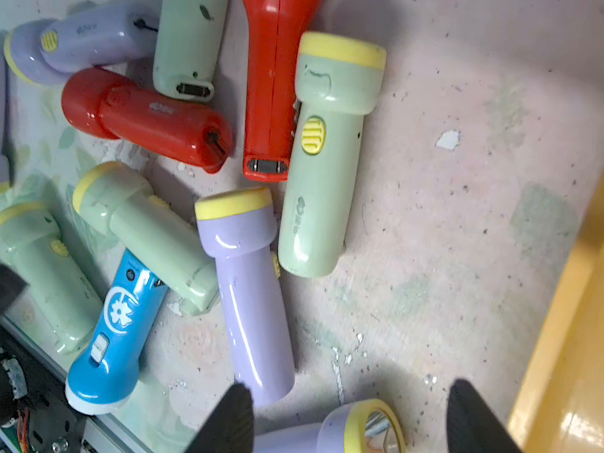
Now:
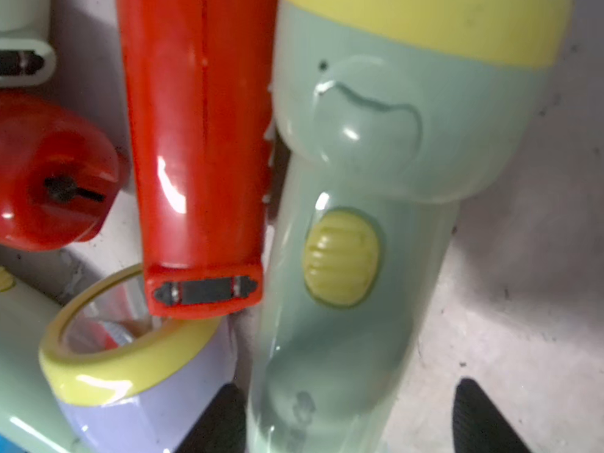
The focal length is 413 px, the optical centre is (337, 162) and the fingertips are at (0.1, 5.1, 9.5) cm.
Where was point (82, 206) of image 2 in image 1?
[217, 151]
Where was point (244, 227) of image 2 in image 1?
[283, 141]
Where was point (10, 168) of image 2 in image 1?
[196, 127]
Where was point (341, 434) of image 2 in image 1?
[316, 214]
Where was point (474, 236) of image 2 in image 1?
[382, 158]
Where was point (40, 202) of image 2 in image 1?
[205, 142]
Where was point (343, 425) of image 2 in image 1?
[317, 209]
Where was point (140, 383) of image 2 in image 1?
[237, 210]
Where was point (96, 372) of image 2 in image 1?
[220, 203]
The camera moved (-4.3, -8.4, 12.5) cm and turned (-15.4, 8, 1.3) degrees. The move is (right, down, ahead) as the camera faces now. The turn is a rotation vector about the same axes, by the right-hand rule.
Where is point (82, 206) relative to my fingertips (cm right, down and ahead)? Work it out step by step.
Same point in image 1: (217, 151)
Lens distortion: small
With the camera's turn undone = (217, 151) rotated by (15.4, -8, -1.3) degrees = (142, 36)
Shift in y = 36 - 206 = -170 px
Pixels from centre = 36 - 162 = -126 px
Depth = (focal length · move down - pixels from centre · move ahead) / shift = (413 · (-8.4) - (-126) · 12.5) / (-170) = (-3469.2 - (-1575)) / (-170) = -1894.2 / (-170) = 11.1 cm
Right of the camera = (x - centre x) · depth / focal length = (82 - 337) · 11.1 / 413 = -6.9 cm
Down from the camera = (y - centre y) · depth / focal length = (206 - 162) · 11.1 / 413 = 1.2 cm
From the fingertips = (right, down, depth) - fingertips = (-6.9, 1.2, 11.1) - (0.1, 5.1, 9.5) = (-7.0, -3.9, 1.6) cm
Between the fingers? no
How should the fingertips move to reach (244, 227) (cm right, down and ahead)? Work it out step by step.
Same point in image 1: (283, 141)
Lens distortion: small
With the camera's turn undone = (283, 141) rotated by (15.4, -8, -1.3) degrees = (216, 25)
Shift in y = 25 - 227 = -202 px
Pixels from centre = 25 - 162 = -137 px
Depth = (focal length · move down - pixels from centre · move ahead) / shift = (413 · (-8.4) - (-137) · 12.5) / (-202) = (-3469.2 - (-1712.5)) / (-202) = -1756.7 / (-202) = 8.7 cm
Right of the camera = (x - centre x) · depth / focal length = (244 - 337) · 8.7 / 413 = -2.0 cm
Down from the camera = (y - centre y) · depth / focal length = (227 - 162) · 8.7 / 413 = 1.4 cm
From the fingertips = (right, down, depth) - fingertips = (-2.0, 1.4, 8.7) - (0.1, 5.1, 9.5) = (-2.1, -3.7, -0.8) cm
Between the fingers? no
